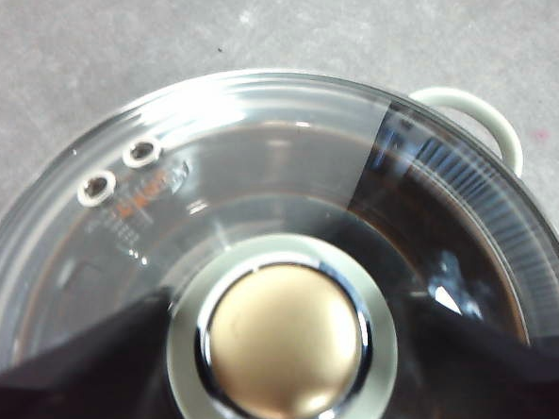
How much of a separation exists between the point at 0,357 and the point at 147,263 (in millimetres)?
64

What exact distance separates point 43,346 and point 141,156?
0.284ft

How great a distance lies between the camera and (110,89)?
36.4 cm

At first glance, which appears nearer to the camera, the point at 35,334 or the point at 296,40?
the point at 35,334

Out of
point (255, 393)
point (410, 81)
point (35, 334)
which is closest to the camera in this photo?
point (255, 393)

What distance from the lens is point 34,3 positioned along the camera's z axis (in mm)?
397

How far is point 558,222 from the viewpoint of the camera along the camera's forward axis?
326 millimetres

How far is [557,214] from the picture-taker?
0.328 meters

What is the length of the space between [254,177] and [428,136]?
3.17 inches

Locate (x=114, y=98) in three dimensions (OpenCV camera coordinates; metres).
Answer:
(-0.137, -0.092, 0.361)

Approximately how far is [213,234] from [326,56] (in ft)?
0.785

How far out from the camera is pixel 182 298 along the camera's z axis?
0.123 metres

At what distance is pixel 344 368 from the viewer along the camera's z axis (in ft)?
0.360

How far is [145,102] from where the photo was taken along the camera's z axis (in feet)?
0.627

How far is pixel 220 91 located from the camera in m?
0.196

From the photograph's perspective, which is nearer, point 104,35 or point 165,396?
point 165,396

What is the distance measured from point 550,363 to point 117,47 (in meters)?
0.393

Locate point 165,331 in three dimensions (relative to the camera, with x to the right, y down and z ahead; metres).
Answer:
(-0.032, 0.035, 0.123)

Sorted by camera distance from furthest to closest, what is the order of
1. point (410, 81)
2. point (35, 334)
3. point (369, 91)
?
1. point (410, 81)
2. point (369, 91)
3. point (35, 334)

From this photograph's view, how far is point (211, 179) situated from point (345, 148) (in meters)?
0.064

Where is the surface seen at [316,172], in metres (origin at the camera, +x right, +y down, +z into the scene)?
(0.018, -0.018, 0.203)

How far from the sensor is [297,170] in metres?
0.202
